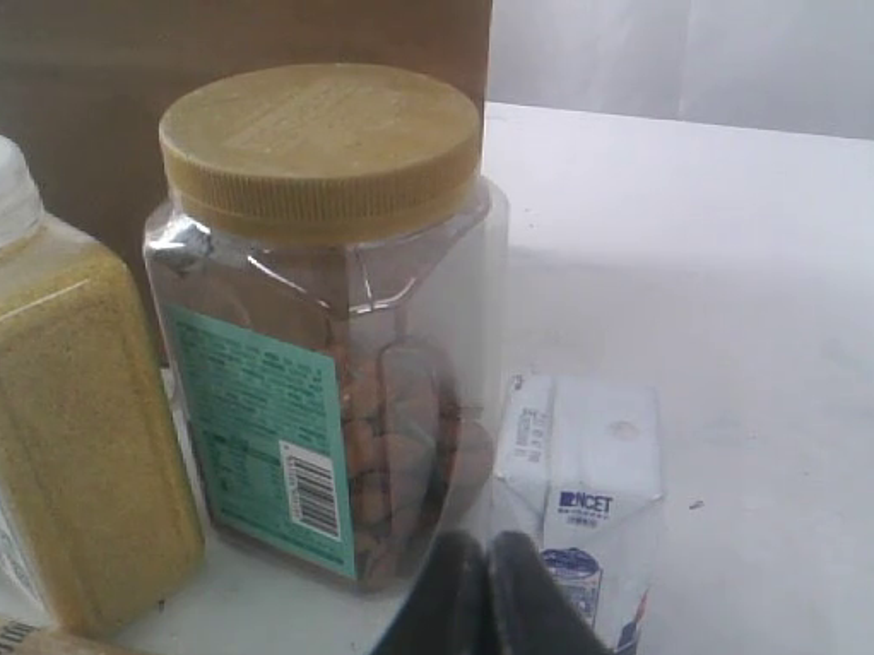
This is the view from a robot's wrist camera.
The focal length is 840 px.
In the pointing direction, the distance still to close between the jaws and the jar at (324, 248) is 13.6 cm.
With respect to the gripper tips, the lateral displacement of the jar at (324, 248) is 4.1 cm left.
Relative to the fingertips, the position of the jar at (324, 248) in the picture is higher.
